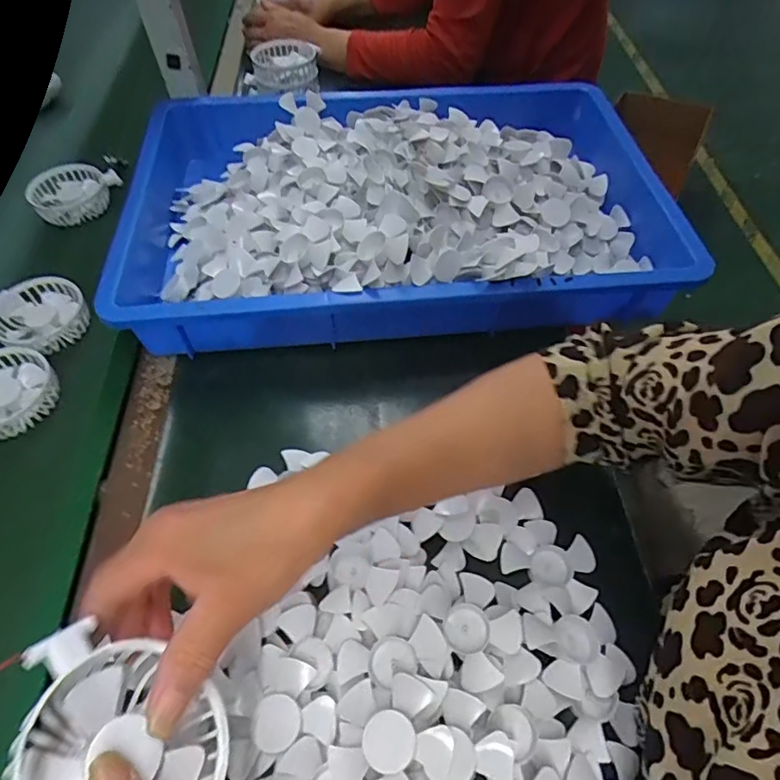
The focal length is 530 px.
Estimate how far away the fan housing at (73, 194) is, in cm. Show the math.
Opposite edges: (33, 209), (119, 176)
Physical size ~ 11.7 cm
Size in pixels = sqrt((119 - 33)**2 + (209 - 176)**2) = 92 px
Distance from the camera = focal length * physical size / size in pixels = 530 * 11.7 / 92 = 67.4 cm
